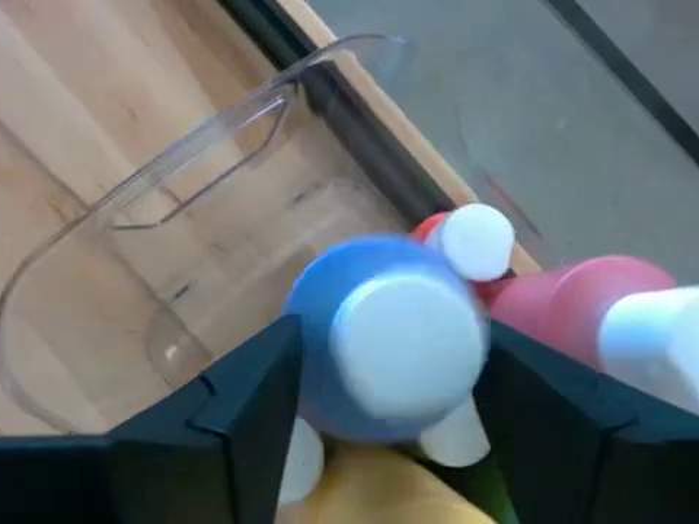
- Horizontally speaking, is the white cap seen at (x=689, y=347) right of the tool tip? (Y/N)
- Y
